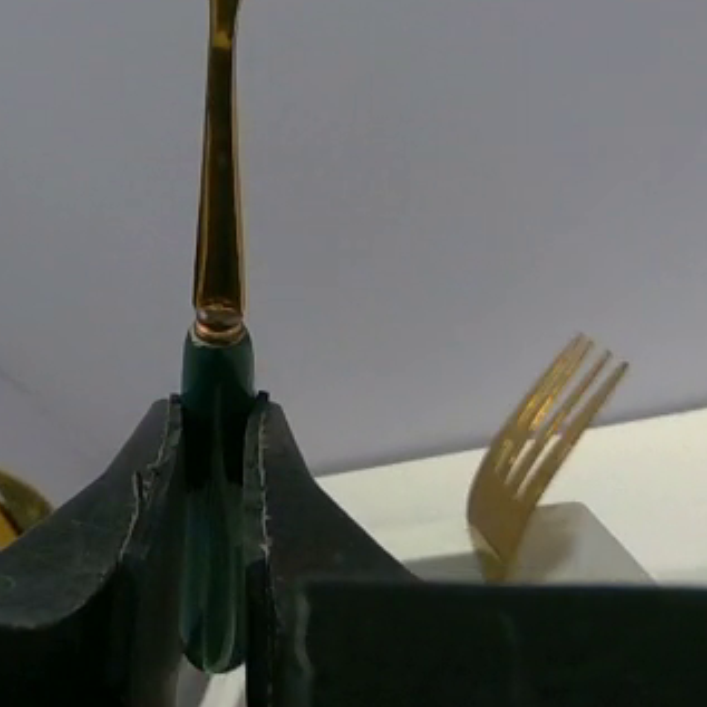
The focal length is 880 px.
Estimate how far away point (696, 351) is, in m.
0.337
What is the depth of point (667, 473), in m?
0.339
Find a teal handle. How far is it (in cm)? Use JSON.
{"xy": [219, 391], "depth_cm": 13.4}
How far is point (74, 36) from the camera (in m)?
0.342
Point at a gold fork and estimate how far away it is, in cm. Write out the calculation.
Location: (527, 456)
Edges: (495, 435), (556, 470)
Apparent size = sqrt((556 - 495)**2 + (470 - 435)**2) = 70 px
Real size ~ 1.5 cm
Depth = focal length * real size / apparent size = 880 * 1.5 / 70 = 18.9 cm
